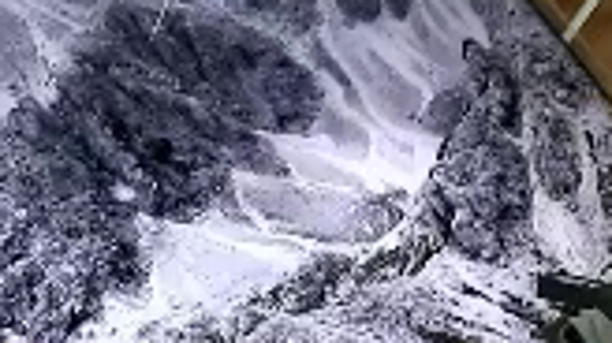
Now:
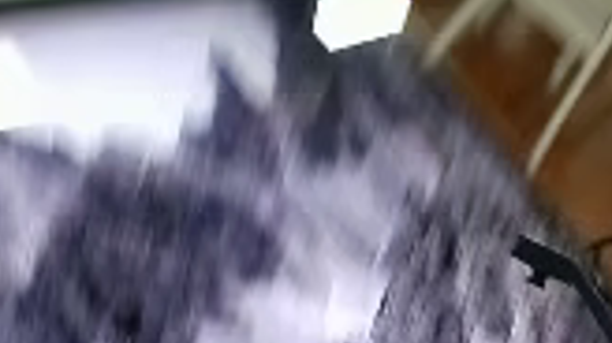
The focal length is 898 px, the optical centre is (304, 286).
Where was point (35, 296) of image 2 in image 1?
[58, 121]
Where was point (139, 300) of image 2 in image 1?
[167, 137]
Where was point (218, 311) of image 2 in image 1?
[249, 154]
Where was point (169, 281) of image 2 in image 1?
[201, 117]
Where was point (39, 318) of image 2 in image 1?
[60, 150]
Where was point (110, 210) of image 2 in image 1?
[137, 37]
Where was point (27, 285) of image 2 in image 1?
[48, 113]
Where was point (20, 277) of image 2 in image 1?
[41, 104]
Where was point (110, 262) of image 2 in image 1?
[136, 94]
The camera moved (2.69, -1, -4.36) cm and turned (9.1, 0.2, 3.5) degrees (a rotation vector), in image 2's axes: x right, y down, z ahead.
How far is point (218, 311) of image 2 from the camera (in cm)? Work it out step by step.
Same point in image 1: (249, 154)
Lens distortion: small
Without the rotation = (249, 154) rotated by (-9.1, -0.2, -3.5) degrees = (243, 301)
Disparity in x = 243 - 218 = 25 px
Pixels from centre = 243 - 304 = -61 px
Depth = (focal length × move right - pixels from centre × move ahead) / disparity = (898 × 2.69 - (-61) × (-4.36)) / 25 = (2415.62 - 265.96) / 25 = 2149.66 / 25 = 86.0 cm
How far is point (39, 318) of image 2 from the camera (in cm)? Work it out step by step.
Same point in image 1: (60, 150)
Lens distortion: small
Without the rotation = (60, 150) rotated by (-9.1, -0.2, -3.5) degrees = (56, 309)
Disparity in x = 56 - 39 = 17 px
Pixels from centre = 56 - 304 = -248 px
Depth = (focal length × move right - pixels from centre × move ahead) / disparity = (898 × 2.69 - (-248) × (-4.36)) / 17 = (2415.62 - 1081.28) / 17 = 1334.34 / 17 = 78.5 cm
